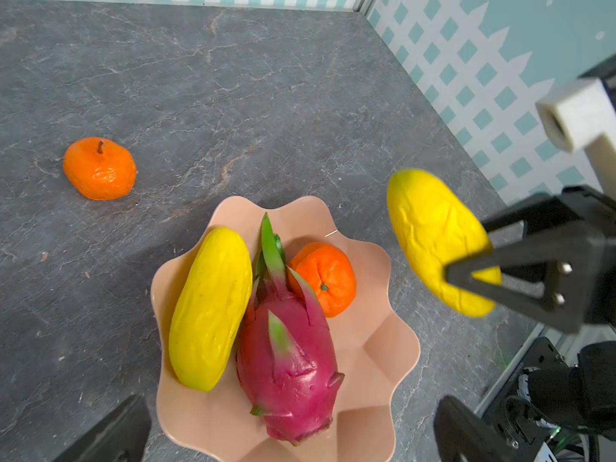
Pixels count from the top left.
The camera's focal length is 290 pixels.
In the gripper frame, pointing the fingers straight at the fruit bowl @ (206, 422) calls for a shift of 6.1 cm to the left and 12.0 cm down.
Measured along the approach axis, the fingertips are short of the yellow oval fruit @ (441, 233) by 12.0 cm.
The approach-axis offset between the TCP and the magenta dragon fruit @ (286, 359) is 9.6 cm.
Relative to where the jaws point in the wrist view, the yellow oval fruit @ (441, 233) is 0.8 cm up.
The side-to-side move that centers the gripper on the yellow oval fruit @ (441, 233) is 10.8 cm to the right.
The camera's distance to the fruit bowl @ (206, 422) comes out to 22.0 cm.
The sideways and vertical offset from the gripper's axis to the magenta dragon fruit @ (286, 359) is 0.1 cm to the right and 7.5 cm down.
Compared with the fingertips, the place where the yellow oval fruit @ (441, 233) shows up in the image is higher.
